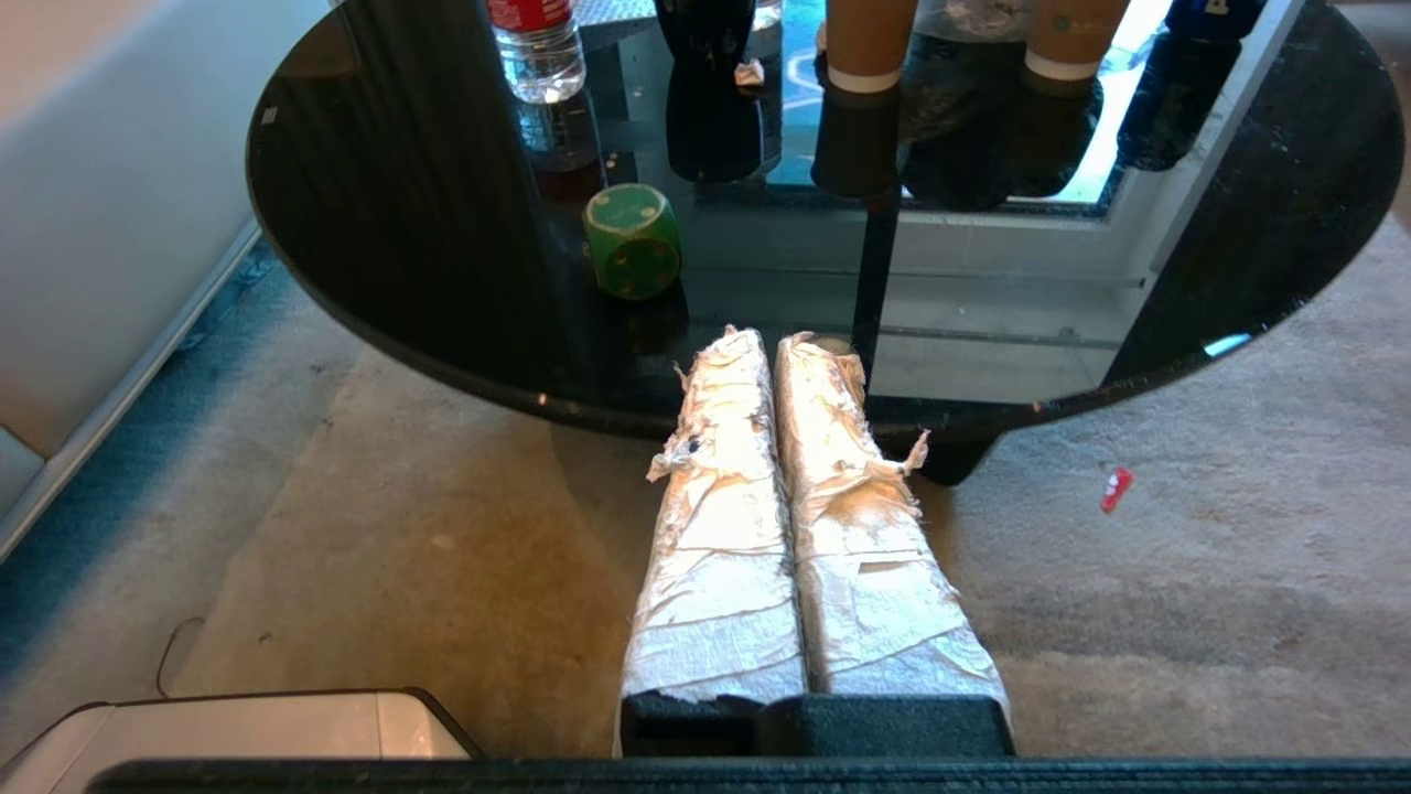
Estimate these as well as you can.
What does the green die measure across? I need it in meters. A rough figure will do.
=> 0.05 m
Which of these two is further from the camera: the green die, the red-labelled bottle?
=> the red-labelled bottle
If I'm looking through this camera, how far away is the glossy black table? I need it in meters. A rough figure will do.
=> 0.45 m
